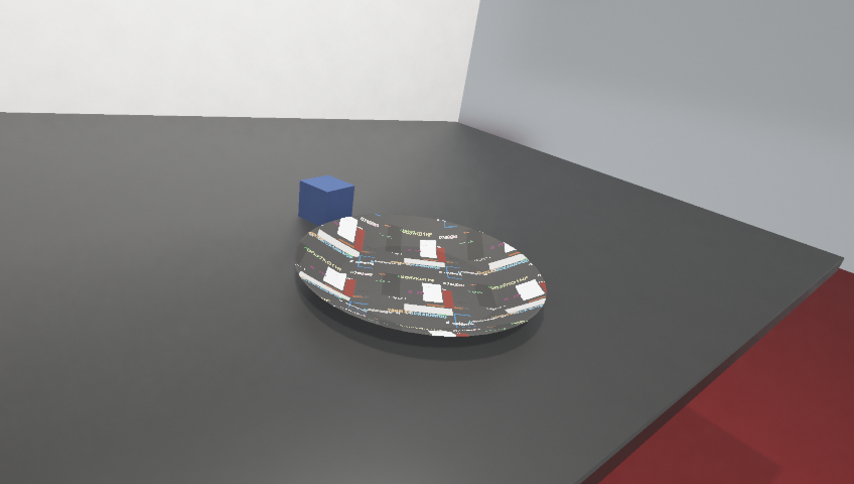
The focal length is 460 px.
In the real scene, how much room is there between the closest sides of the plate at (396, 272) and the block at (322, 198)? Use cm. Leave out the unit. 3.4
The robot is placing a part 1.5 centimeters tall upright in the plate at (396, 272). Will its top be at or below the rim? Yes.
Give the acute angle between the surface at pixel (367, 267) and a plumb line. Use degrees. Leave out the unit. 90
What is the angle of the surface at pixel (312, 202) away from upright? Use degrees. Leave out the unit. 0
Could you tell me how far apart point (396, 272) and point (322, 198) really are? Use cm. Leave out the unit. 15.8
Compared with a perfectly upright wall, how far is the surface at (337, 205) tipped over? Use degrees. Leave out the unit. 0
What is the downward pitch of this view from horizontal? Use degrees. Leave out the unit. 24
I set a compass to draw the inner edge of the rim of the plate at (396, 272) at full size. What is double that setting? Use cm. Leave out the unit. 27.6
